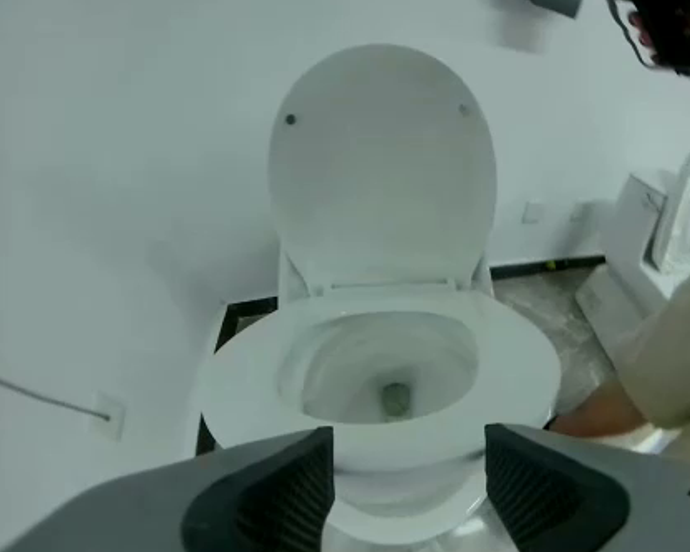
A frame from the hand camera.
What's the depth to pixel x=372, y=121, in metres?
0.347 m

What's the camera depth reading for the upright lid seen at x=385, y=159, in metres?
0.371 m

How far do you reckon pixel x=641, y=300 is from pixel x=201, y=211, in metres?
1.442 m

